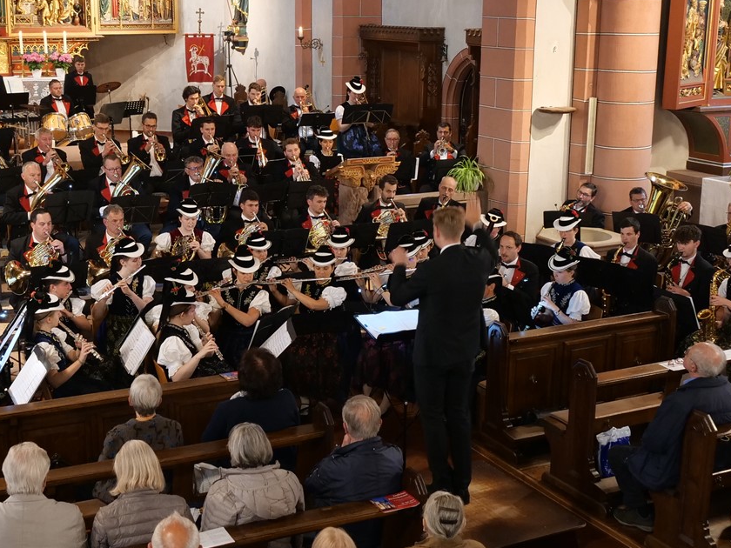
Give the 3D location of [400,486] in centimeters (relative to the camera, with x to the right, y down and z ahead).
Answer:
(17, 107, 556)

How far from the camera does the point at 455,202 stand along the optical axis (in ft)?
38.2

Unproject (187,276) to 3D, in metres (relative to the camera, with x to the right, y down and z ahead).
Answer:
(-1.33, 0.02, 8.17)

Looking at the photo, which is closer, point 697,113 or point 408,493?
point 408,493

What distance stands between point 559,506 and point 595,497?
272 mm

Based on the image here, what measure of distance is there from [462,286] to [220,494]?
1799 millimetres

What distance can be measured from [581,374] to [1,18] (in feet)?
57.4

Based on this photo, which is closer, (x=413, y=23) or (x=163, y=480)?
(x=163, y=480)

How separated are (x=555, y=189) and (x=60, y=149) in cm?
610

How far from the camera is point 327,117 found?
1498 centimetres

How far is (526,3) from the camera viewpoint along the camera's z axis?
12.3 m

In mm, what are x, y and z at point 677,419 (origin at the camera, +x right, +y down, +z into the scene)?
(1712, 804, 6220)

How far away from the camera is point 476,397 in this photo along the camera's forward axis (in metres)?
8.22

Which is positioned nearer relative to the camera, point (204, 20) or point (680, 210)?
point (680, 210)

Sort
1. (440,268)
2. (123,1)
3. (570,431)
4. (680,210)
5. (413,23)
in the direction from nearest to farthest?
(440,268) → (570,431) → (680,210) → (413,23) → (123,1)

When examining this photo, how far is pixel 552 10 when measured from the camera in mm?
12457

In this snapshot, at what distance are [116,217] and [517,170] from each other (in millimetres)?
5227

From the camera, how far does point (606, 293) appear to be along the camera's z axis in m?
9.24

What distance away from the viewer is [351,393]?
329 inches

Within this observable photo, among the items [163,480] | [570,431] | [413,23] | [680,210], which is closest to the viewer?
[163,480]

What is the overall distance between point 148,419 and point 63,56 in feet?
54.6

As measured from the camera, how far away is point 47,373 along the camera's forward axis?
6875 mm

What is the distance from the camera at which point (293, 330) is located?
800cm
